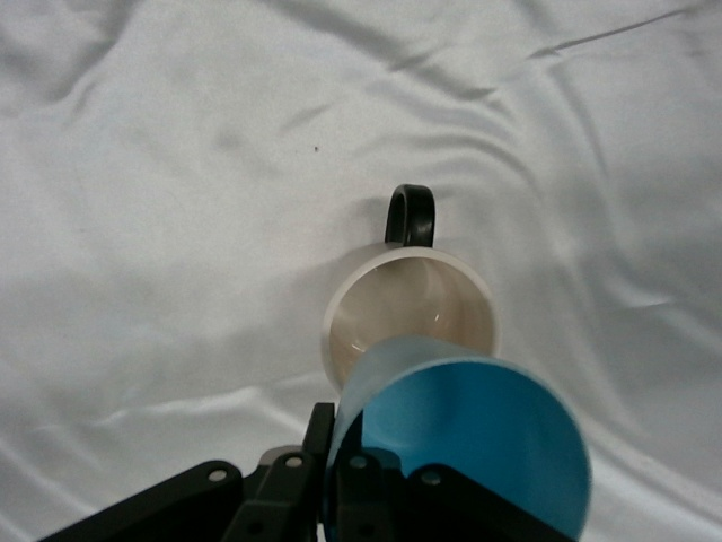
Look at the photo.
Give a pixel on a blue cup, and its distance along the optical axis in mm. (474,452), 180 mm
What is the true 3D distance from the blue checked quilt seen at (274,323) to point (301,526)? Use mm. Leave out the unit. Can't see any blue checked quilt
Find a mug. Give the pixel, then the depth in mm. (399,305), 302 mm
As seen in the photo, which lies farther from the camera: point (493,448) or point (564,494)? point (493,448)
